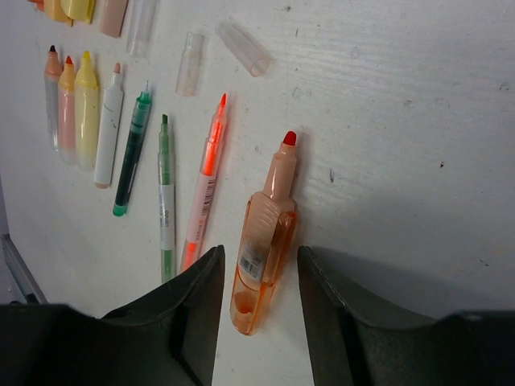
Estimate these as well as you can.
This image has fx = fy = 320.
The width of the uncapped orange marker at (265, 233) is 2.4 centimeters.
Between the uncapped orange marker at (265, 233) and the orange pen at (205, 185), the one more in the foreground is the uncapped orange marker.
The vector from the uncapped orange marker at (265, 233) to the orange pen at (205, 185) has a length of 5.5 centimeters.
